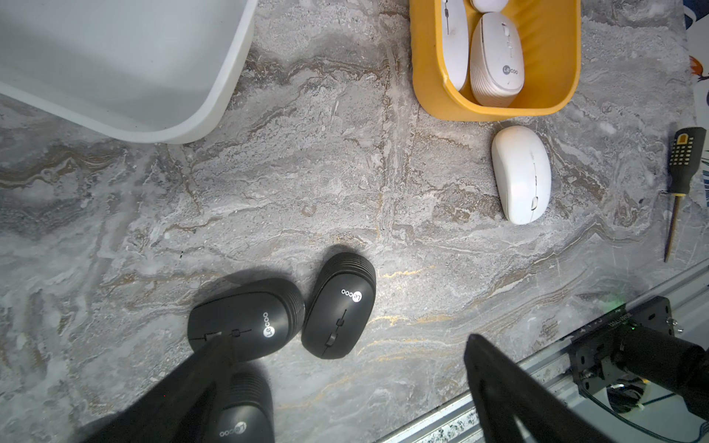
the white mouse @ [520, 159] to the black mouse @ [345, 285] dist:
9.1 inches.
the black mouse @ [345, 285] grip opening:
2.2 inches.
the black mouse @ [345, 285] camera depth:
8.9 inches.
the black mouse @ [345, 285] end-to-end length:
3.9 inches.
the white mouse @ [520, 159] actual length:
4.2 inches.
